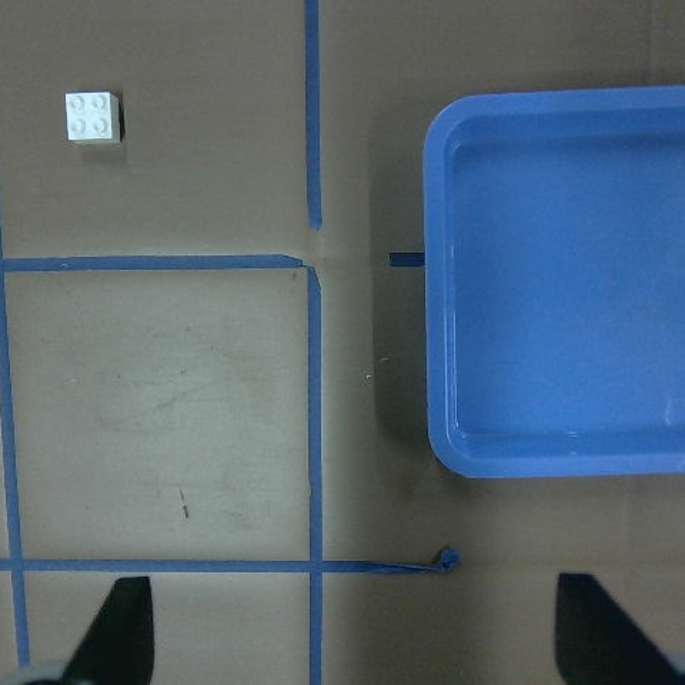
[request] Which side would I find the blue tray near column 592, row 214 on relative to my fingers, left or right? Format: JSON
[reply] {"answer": "right"}
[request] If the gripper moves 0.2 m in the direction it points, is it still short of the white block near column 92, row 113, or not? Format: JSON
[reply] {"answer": true}
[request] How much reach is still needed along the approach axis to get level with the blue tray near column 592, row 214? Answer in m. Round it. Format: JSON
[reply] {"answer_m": 0.34}
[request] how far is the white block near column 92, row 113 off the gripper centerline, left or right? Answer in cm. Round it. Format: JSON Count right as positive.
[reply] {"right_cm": -17}
